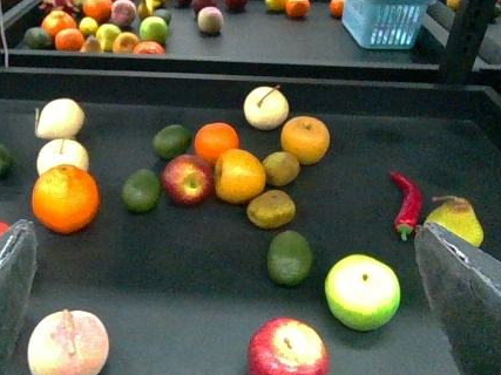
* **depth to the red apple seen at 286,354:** 0.459 metres.
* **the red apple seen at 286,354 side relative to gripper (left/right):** Right.
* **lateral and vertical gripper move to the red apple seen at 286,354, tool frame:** 0.092 metres right, 0.348 metres down.
